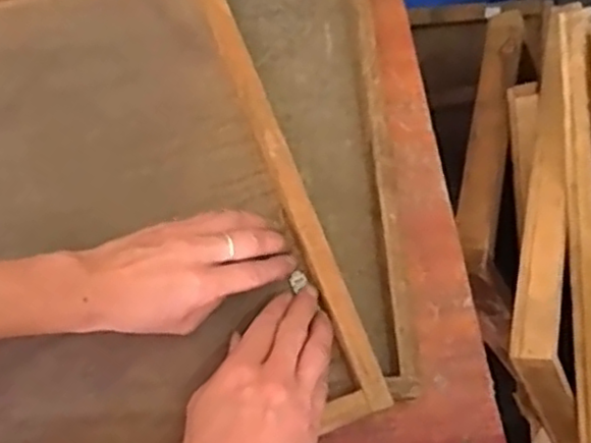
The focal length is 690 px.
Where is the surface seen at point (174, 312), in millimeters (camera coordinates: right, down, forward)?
(-76, 57, 423)

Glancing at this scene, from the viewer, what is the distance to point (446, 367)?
493 millimetres

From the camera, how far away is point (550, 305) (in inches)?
19.68

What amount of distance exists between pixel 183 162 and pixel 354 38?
173 mm

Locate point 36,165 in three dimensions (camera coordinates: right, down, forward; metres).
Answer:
(-0.193, -0.042, 0.500)

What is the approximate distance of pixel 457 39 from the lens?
90.0 centimetres

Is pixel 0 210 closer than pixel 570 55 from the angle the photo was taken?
Yes

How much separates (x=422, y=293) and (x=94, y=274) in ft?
0.77

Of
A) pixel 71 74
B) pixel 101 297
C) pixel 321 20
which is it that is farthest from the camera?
pixel 321 20

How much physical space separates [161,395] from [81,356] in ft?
0.20

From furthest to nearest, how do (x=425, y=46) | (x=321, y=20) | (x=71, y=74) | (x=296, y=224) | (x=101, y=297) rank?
(x=425, y=46)
(x=321, y=20)
(x=71, y=74)
(x=296, y=224)
(x=101, y=297)

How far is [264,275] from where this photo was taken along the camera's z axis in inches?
17.49

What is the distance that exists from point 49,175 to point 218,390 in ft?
0.72

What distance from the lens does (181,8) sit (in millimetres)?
540

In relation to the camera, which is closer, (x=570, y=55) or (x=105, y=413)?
(x=105, y=413)

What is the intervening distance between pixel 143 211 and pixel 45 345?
0.12 m

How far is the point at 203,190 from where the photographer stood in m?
0.50

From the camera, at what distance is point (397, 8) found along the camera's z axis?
59.0 centimetres

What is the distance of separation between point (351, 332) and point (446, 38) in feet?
1.86

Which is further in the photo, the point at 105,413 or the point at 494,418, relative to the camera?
the point at 494,418

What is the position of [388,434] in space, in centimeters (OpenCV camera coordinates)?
(6.3, 14.5, 47.1)

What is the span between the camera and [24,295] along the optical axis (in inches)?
15.52

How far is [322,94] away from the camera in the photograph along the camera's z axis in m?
0.55
